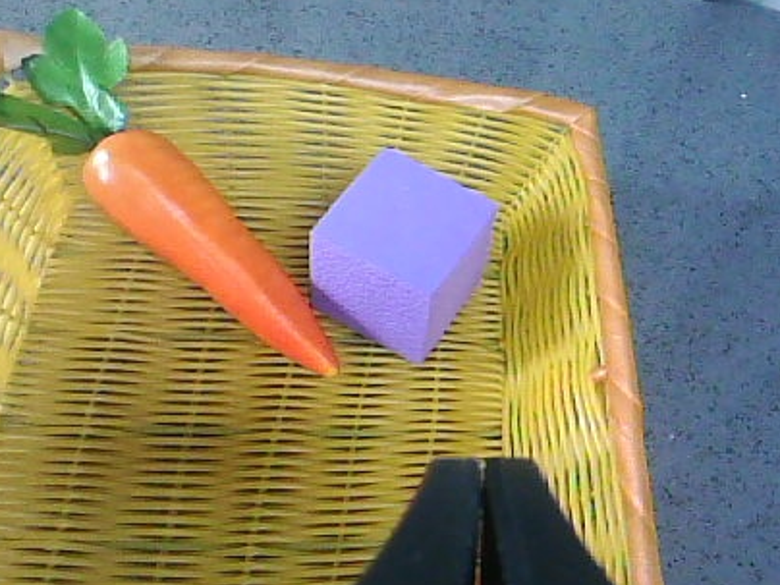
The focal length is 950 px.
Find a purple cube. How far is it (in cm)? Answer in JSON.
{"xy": [402, 242], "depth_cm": 39.7}
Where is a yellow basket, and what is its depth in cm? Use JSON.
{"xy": [124, 502], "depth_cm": 37.8}
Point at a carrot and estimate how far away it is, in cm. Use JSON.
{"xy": [149, 188], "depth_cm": 40.3}
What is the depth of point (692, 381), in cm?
46.9
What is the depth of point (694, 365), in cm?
47.4
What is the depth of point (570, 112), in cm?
46.9
